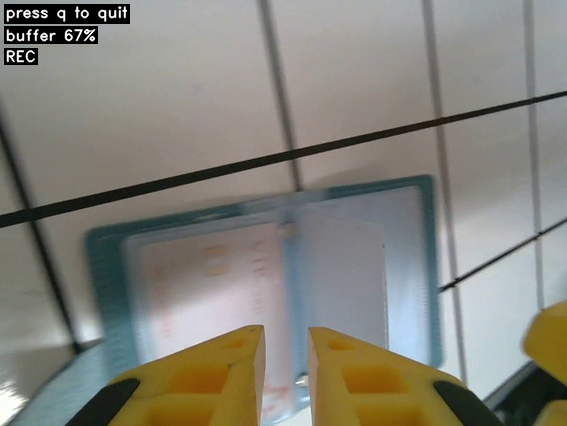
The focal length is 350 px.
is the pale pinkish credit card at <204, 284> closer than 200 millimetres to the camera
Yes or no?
yes
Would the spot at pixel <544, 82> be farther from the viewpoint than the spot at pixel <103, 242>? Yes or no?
yes
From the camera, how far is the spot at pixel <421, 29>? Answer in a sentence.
The distance between the lens and the spot at pixel <421, 29> is 186 millimetres.
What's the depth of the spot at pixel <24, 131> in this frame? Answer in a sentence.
In this image, the depth of the spot at pixel <24, 131> is roughly 109 millimetres.
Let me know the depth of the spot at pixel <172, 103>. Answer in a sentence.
The spot at pixel <172, 103> lies at roughly 130 millimetres from the camera.
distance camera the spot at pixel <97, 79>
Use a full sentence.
The distance between the camera and the spot at pixel <97, 79> comes out to 117 millimetres.
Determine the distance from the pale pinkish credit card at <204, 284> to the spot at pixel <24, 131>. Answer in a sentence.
The distance of the pale pinkish credit card at <204, 284> from the spot at pixel <24, 131> is about 79 millimetres.
